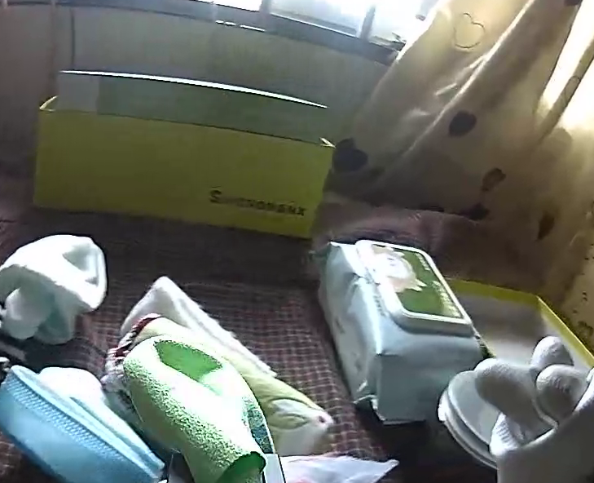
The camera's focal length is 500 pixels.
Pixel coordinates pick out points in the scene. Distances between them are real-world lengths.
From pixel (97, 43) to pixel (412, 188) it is 48.4 centimeters.
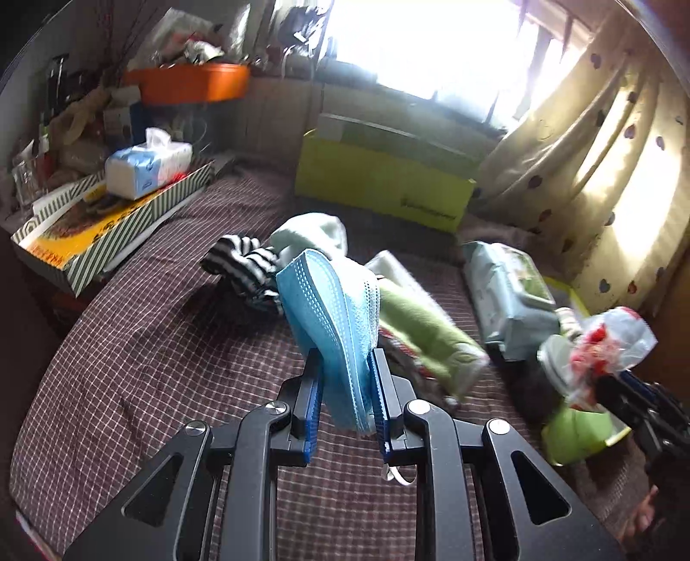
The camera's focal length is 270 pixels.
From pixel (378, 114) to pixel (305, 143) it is 27.2 centimeters.
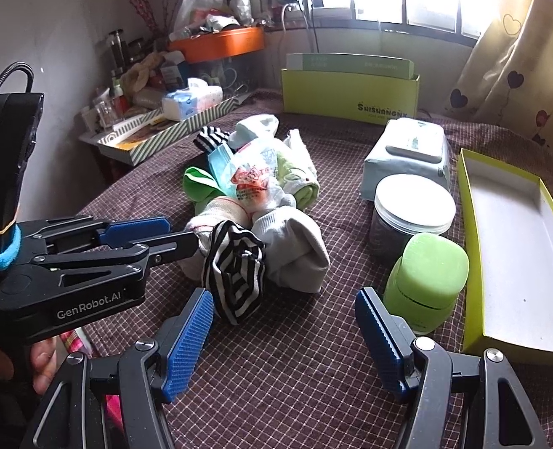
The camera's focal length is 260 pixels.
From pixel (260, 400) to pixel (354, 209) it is 20.6 centimeters.
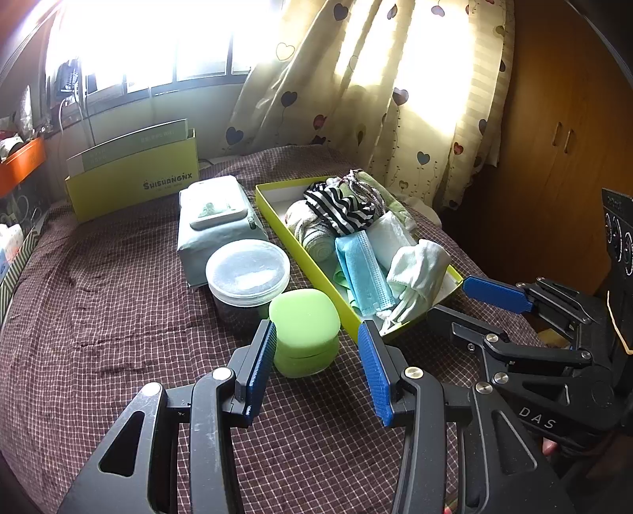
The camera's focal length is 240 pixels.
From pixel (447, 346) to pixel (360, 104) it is 68.6 centimeters.
